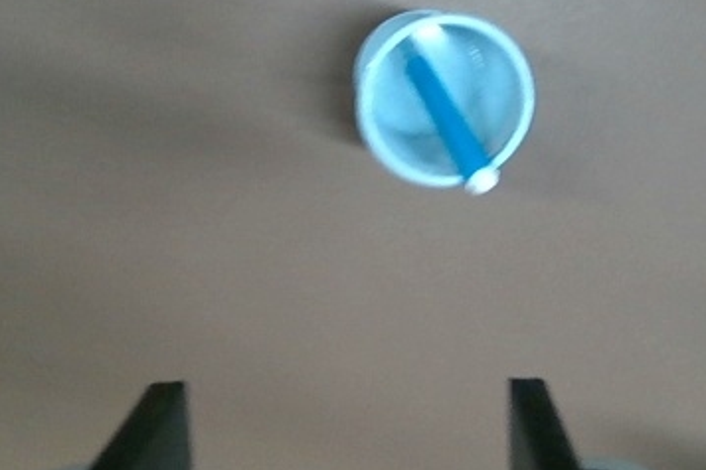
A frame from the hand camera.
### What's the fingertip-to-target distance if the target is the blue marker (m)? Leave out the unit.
0.236

